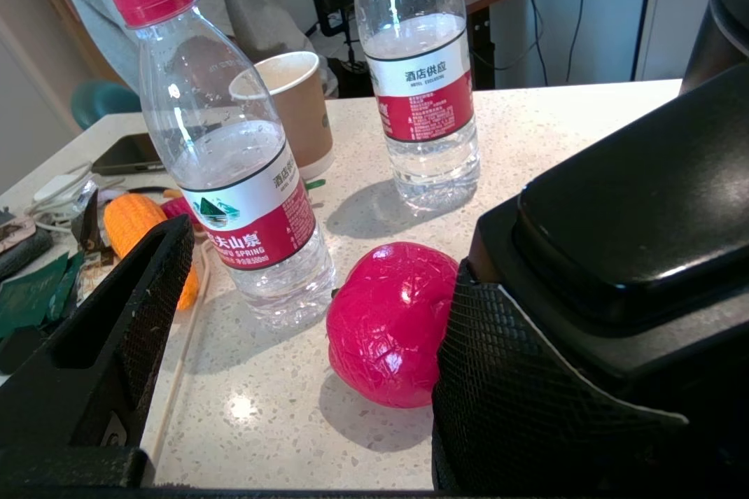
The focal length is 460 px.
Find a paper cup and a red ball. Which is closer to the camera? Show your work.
Paper cup: at (288, 71), depth ≈ 40.0 cm
Red ball: at (388, 313), depth ≈ 20.3 cm
Comparison: 20.3 < 40.0
Closer: red ball
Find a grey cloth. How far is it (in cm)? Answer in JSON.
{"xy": [248, 17], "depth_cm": 74.8}
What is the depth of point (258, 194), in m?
0.229
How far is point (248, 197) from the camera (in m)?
0.227
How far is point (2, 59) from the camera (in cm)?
150.2
